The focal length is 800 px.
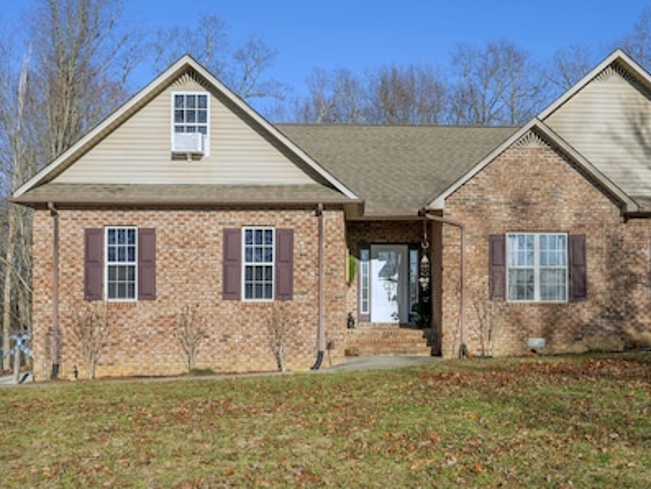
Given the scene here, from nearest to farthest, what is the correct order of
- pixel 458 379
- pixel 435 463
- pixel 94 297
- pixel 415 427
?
pixel 435 463
pixel 415 427
pixel 458 379
pixel 94 297

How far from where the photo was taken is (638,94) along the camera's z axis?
19.5 meters

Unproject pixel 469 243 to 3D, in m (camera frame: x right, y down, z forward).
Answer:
(3.14, -0.02, 17.27)

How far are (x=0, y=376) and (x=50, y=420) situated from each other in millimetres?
9600

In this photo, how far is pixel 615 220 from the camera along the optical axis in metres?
17.3

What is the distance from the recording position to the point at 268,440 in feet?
30.5

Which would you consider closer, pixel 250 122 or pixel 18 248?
pixel 250 122

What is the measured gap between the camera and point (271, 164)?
17.2m

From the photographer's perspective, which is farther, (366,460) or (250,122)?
(250,122)

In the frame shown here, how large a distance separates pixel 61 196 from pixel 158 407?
21.9 ft

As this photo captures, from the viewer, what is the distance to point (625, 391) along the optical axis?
11.1 meters

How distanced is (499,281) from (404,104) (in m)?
27.5

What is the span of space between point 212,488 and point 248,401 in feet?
13.7

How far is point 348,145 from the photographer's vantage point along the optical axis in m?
22.6

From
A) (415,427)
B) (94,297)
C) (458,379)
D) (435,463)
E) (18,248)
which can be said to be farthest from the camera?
(18,248)

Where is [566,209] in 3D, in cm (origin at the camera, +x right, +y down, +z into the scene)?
(529, -78, 1724)

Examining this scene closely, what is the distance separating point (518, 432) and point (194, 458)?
11.9 feet

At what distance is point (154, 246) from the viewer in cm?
1688

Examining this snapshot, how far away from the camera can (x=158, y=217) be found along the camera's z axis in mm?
16920

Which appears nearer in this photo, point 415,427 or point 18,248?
point 415,427

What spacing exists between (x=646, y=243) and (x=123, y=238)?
11.5m

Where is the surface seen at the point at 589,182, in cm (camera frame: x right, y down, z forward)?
(581, -136, 1726)

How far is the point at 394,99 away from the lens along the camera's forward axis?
43.5m
